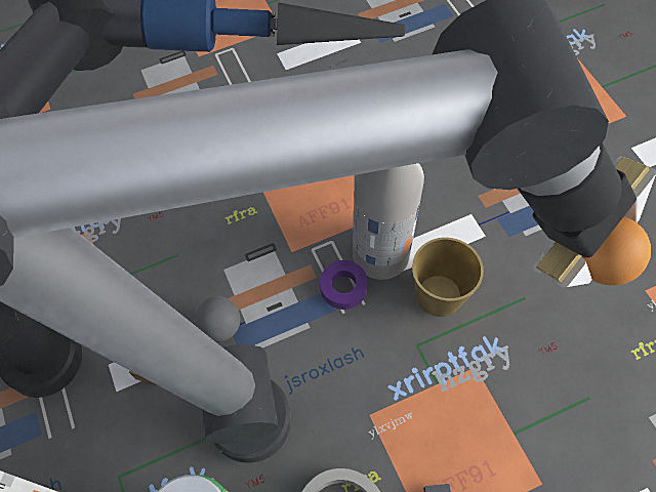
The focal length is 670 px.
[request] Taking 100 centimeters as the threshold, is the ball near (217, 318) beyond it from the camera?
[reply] No
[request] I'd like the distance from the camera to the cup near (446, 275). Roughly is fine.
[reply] 87 centimeters, roughly.
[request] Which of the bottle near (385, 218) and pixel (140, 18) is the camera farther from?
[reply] I'd go with the bottle near (385, 218).
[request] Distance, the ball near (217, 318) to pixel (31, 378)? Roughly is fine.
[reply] Looks like 24 centimeters.
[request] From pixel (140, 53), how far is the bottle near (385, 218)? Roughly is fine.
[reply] They're about 57 centimeters apart.
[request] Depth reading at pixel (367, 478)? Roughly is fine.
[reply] It's 75 centimeters away.
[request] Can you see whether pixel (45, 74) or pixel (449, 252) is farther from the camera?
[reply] Pixel (449, 252) is the farther one.
